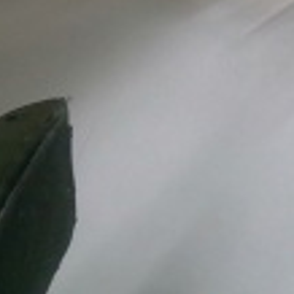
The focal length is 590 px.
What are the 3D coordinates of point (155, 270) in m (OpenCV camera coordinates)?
(0.003, 0.033, 0.161)

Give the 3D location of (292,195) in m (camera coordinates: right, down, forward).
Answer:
(0.046, 0.015, 0.181)

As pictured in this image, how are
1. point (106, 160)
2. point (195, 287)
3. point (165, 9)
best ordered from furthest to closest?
1. point (165, 9)
2. point (106, 160)
3. point (195, 287)

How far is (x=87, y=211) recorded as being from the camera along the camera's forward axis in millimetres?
170

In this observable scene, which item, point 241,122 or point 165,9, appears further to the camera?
point 165,9

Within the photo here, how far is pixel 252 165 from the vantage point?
186mm

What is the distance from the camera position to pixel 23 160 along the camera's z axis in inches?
3.24

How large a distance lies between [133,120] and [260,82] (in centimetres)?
5.0

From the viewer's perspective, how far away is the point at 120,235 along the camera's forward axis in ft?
0.55

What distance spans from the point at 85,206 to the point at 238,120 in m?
0.06

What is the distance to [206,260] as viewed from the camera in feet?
0.54

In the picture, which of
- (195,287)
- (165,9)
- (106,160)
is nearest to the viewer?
(195,287)

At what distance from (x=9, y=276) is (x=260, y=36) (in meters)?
0.17

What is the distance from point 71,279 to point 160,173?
4.2 cm

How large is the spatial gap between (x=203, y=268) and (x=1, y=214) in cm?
10.0

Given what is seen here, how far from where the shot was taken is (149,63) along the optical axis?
0.21 m

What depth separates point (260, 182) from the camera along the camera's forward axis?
0.600 ft

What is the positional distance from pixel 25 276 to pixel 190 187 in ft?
0.33

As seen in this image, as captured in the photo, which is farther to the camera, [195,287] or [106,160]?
[106,160]

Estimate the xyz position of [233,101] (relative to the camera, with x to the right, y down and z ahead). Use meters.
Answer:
(0.030, -0.016, 0.202)

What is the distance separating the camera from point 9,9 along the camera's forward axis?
8.54 inches

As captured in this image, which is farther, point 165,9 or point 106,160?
point 165,9

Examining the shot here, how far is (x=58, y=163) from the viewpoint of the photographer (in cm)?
9.4
